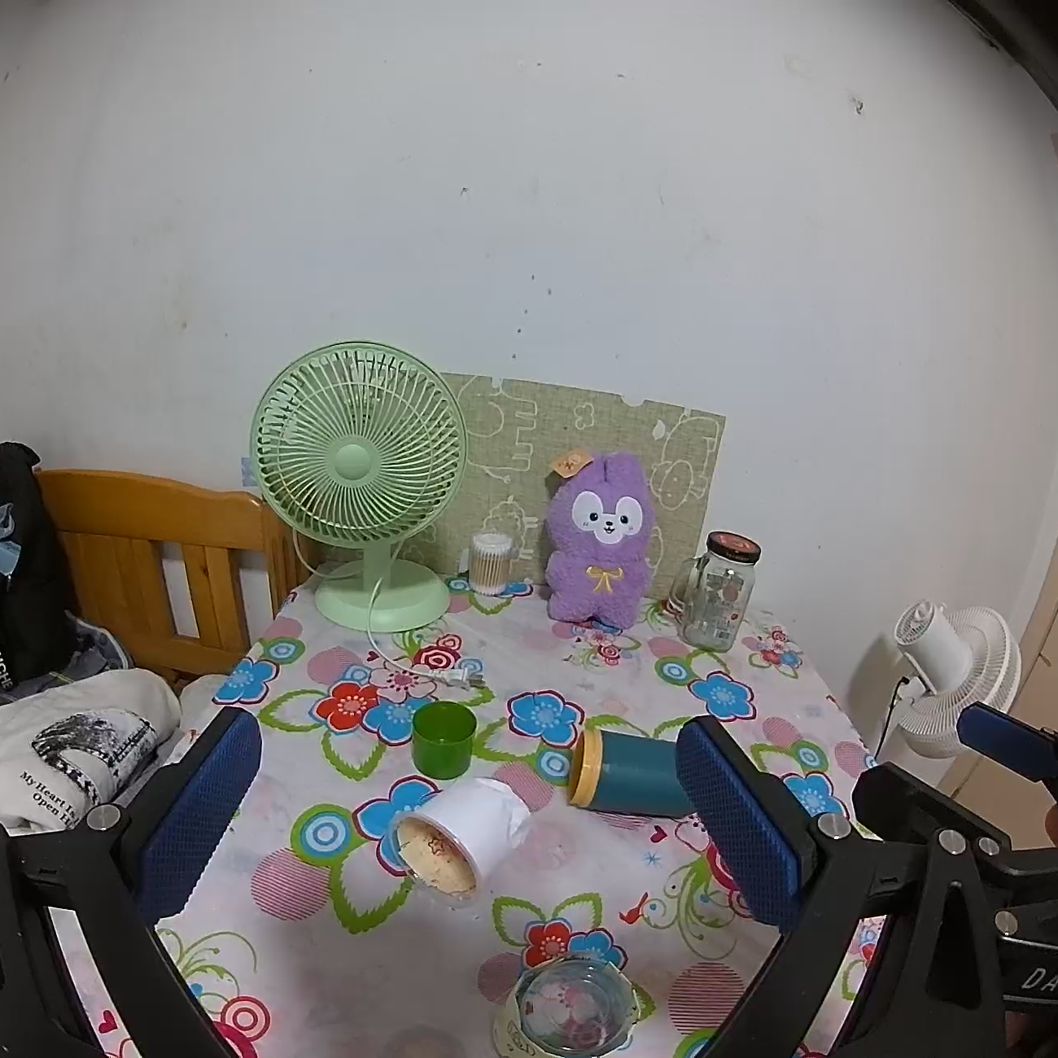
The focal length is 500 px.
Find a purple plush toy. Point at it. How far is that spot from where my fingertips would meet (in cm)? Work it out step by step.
Where the fingertips would meet: pixel (463, 698), depth ≈ 13.1 cm
Purple plush toy: pixel (599, 542), depth ≈ 59.7 cm
Forward = object depth - fingertip depth = 59.7 - 13.1 = 46.6 cm
Right of the fingertips ≈ 16.5 cm
Down from the fingertips ≈ -6.6 cm
Total distance = √(forward² + right² + down²) = √(46.6² + 16.5² + (-6.6)²) = 49.9 cm
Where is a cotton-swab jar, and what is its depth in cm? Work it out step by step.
Pixel: (491, 562)
Edges: (489, 595), (494, 533)
Apparent span = √((494 - 489)² + (595 - 533)²) = 62 px
Physical span ≈ 8.6 cm
Distance from the camera = focal length × physical span / apparent span = 500 × 8.6 / 62 = 69.4 cm
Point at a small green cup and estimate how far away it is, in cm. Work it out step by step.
Pixel: (442, 737)
Edges: (412, 739), (474, 741)
Apparent span = √((474 - 412)² + (741 - 739)²) = 62 px
Physical span ≈ 4.8 cm
Distance from the camera = focal length × physical span / apparent span = 500 × 4.8 / 62 = 38.7 cm
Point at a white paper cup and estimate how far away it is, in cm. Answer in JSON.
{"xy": [458, 839], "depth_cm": 26.1}
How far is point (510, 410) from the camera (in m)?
0.64
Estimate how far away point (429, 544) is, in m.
0.72
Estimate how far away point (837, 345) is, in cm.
53.6
